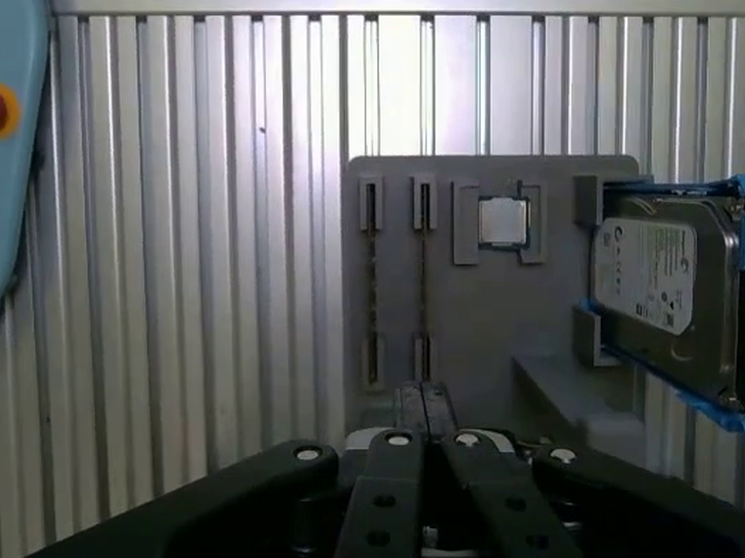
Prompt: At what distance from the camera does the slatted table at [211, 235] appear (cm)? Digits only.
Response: 39.6

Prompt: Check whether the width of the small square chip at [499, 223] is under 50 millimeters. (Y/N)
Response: Y

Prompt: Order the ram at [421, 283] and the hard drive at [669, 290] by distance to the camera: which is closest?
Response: hard drive

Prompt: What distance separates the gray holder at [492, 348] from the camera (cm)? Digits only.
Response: 39.9

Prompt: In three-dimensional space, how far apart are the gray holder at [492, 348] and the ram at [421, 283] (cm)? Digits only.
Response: 7.0

